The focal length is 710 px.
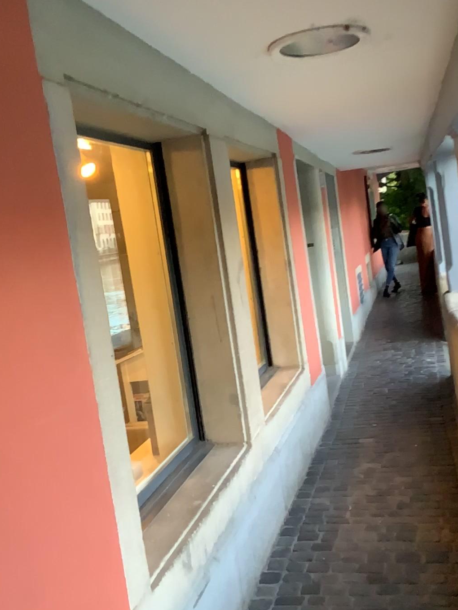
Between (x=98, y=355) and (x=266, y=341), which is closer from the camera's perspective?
(x=98, y=355)

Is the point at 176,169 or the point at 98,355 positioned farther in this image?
the point at 176,169

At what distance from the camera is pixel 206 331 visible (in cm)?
316

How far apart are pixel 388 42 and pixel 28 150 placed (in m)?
1.73

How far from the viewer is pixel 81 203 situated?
72.3 inches

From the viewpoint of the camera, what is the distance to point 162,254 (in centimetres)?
319

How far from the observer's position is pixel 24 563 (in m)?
1.43

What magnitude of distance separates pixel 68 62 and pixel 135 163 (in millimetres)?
1343

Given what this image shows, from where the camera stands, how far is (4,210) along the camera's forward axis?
149 centimetres

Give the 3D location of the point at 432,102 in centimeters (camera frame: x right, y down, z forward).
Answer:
(116, -116, 406)

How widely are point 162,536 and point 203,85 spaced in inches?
74.6

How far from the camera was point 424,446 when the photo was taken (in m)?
4.30

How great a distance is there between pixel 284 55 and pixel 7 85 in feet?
4.85

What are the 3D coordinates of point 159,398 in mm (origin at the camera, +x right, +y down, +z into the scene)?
(-315, 424, 3235)

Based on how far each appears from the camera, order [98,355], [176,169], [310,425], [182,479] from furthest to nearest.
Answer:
1. [310,425]
2. [176,169]
3. [182,479]
4. [98,355]

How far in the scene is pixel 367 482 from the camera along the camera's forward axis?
3831 mm

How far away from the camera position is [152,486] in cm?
269

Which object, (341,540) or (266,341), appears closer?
(341,540)

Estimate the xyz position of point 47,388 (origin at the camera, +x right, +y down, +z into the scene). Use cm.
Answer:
(-40, 19, 160)

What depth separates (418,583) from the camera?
8.95 ft

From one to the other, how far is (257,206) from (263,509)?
79.4 inches

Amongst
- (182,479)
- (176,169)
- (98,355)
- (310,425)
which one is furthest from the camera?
(310,425)

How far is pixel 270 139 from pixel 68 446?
318cm
